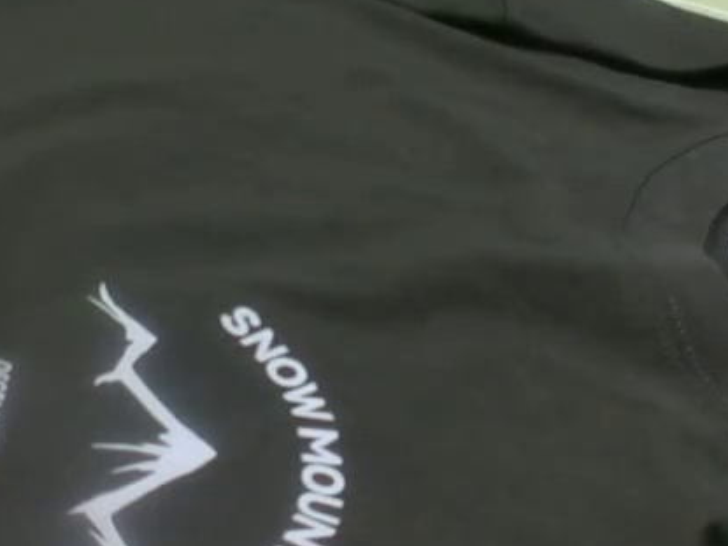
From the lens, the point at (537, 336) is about 39 cm away.
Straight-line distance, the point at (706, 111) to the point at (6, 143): 23 cm.
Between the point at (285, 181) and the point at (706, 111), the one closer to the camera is the point at (285, 181).
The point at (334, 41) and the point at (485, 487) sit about 19 cm from each other.
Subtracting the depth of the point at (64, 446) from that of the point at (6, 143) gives 8 cm.
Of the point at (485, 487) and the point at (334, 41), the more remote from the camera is the point at (334, 41).
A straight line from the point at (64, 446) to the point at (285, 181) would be 12 cm long.
